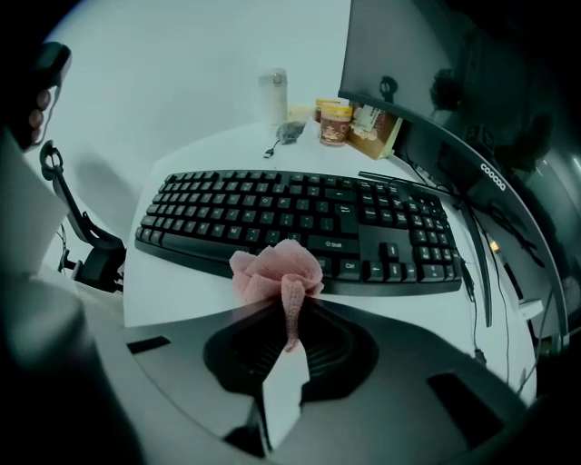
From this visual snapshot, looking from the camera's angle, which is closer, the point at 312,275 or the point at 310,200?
the point at 312,275

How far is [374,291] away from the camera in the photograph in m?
0.105

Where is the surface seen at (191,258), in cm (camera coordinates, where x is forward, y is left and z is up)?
(11.9, 10.2, -2.7)

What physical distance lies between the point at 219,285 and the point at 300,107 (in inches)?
19.09

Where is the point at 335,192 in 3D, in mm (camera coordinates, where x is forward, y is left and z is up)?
(141, -46, 42)

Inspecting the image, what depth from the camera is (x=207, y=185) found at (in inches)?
6.01

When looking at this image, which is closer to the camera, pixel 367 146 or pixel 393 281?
pixel 393 281

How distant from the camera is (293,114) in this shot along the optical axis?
34.0 centimetres

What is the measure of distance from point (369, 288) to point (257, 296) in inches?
3.70

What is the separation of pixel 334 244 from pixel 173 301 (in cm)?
17.1

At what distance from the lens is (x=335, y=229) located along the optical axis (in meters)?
0.124

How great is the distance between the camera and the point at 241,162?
0.826ft

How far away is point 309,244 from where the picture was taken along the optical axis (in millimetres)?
117

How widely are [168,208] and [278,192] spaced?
14.6cm

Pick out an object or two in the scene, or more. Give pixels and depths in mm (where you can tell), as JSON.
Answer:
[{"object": "white desk", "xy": [181, 291], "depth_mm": 113}, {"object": "black keyboard", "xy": [299, 213], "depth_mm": 133}, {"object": "dark monitor", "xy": [427, 73]}, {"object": "crumpled pink cloth", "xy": [278, 270], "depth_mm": 107}, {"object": "white bottle", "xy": [271, 95]}]

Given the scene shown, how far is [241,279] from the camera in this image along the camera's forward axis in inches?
4.24

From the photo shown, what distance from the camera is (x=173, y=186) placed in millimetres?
160

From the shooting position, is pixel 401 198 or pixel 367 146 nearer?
pixel 401 198
